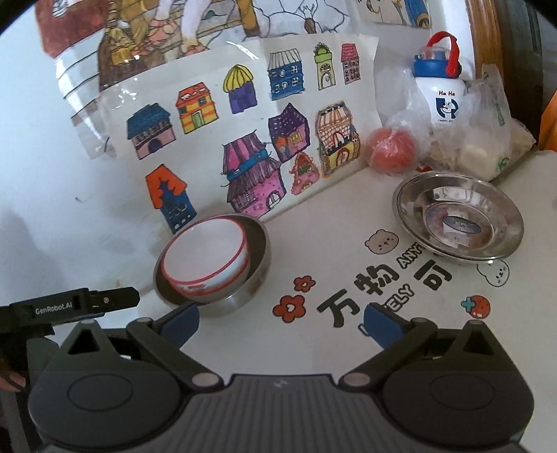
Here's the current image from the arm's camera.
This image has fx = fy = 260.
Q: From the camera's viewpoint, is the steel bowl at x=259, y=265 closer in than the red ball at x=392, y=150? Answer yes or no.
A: Yes.
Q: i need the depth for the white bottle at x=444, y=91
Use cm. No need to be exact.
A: It's roughly 31 cm from the lens.
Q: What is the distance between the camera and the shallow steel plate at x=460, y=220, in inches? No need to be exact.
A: That's 10 in.
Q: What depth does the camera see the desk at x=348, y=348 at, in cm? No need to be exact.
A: Looks like 20 cm.
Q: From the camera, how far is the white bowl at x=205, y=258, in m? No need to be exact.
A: Somewhere near 0.23 m.
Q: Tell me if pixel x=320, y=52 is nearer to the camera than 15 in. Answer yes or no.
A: Yes.
